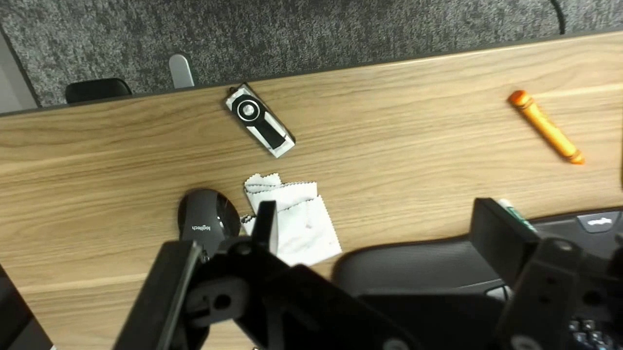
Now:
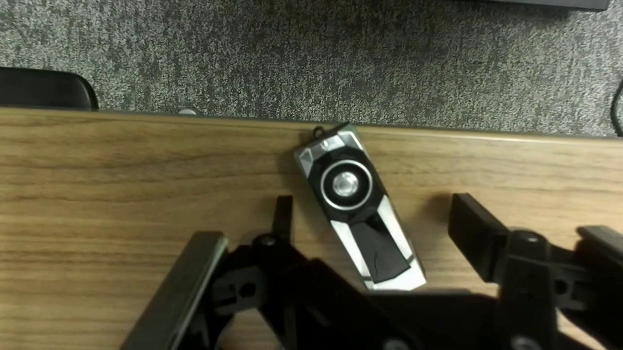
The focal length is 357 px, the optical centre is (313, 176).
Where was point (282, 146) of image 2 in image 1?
[220, 97]
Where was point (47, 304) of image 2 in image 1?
[138, 188]
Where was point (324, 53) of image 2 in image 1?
out of view
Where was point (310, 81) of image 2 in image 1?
[269, 6]
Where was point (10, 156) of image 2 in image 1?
[102, 125]
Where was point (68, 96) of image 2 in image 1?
[115, 90]
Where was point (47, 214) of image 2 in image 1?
[126, 148]
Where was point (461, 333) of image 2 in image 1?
on the gripper
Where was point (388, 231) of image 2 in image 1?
[271, 126]
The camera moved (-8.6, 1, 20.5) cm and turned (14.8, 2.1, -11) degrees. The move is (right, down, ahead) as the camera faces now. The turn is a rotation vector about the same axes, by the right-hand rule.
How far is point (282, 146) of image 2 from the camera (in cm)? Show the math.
Match in image 1: (220, 97)
Lens distortion: small
Without the rotation = (220, 97) rotated by (-14.8, -2.1, 11) degrees = (217, 173)
Disparity in x = 217 - 282 = -65 px
Pixels from centre = 217 - 313 = -96 px
Depth = (focal length × move right - pixels from centre × move ahead) / disparity = (357 × (-8.6) - (-96) × 20.5) / (-65) = (-3070.2 - (-1968)) / (-65) = -1102.2 / (-65) = 17.0 cm
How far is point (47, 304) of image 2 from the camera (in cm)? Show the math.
Match in image 1: (138, 188)
Lens distortion: small
Without the rotation = (138, 188) rotated by (-14.8, -2.1, 11) degrees = (108, 246)
Disparity in x = 108 - 47 = 61 px
Pixels from centre = 108 - 313 = -205 px
Depth = (focal length × move right - pixels from centre × move ahead) / disparity = (357 × (-8.6) - (-205) × 20.5) / 61 = (-3070.2 - (-4202.5)) / 61 = 1132.3 / 61 = 18.6 cm
